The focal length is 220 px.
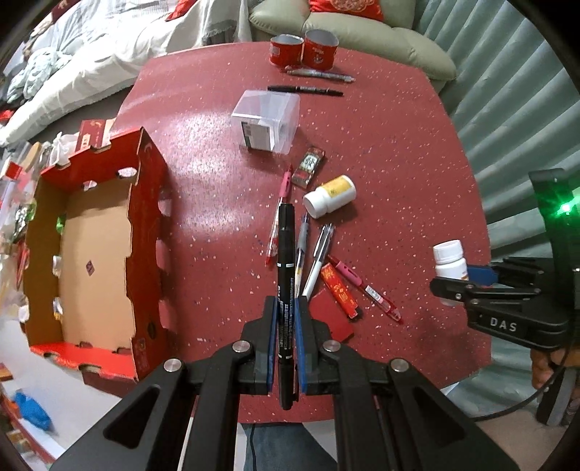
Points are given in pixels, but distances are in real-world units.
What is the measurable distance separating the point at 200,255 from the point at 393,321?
0.285 m

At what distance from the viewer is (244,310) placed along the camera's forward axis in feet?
0.884

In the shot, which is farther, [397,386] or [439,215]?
[439,215]

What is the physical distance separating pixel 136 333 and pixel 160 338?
0.193ft

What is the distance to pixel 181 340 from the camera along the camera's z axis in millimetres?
255

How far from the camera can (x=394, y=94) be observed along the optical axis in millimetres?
369

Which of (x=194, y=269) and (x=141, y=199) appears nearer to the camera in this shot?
(x=141, y=199)

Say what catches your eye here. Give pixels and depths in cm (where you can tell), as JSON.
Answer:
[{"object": "black marker", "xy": [285, 261], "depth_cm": 11.8}, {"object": "open red cardboard box", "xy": [145, 225], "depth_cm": 23.5}, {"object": "black pen", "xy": [305, 90], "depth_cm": 34.0}, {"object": "grey pen", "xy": [321, 74], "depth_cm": 35.2}, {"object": "clear plastic box", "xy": [268, 121]}, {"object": "small dark packet", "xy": [309, 167], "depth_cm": 30.4}]

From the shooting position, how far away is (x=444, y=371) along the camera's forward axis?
0.895ft

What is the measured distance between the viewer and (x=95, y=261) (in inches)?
10.11

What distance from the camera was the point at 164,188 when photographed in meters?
0.291

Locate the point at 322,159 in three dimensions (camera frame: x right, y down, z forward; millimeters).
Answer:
(55, -131, 313)

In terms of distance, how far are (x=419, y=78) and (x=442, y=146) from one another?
0.265m

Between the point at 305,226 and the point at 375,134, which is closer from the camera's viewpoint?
the point at 305,226

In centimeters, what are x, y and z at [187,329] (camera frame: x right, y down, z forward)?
(-12.7, 10.7, 25.9)

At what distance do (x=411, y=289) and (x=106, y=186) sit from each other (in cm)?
52.2

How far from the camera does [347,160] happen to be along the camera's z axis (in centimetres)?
32.1

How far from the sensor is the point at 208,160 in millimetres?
302
